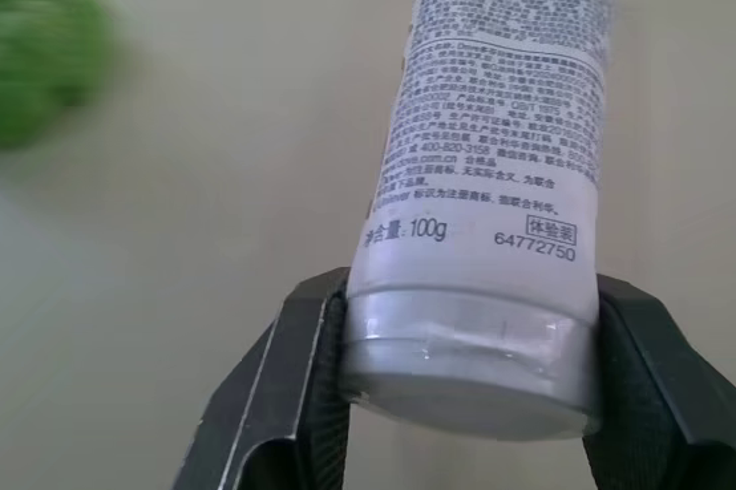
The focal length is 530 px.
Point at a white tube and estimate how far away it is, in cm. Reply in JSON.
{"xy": [498, 162], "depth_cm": 8.3}
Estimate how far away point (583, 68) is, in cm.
10.0
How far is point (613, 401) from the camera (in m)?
0.07
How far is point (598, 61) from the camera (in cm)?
10.4
